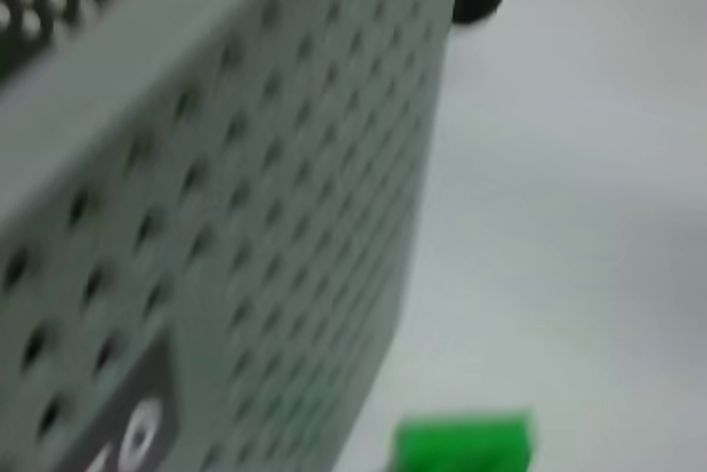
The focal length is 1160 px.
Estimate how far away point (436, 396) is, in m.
0.293
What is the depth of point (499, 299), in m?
0.318
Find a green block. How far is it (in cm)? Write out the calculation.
Pixel: (478, 455)
Opposite edges: (393, 462), (531, 455)
Size in pixels = √((531 − 393)² + (462 − 455)²) = 138 px
True size ≈ 3.1 cm
Depth = focal length × true size / size in pixels = 1160 × 3.1 / 138 = 26.1 cm
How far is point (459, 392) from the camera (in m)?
0.294
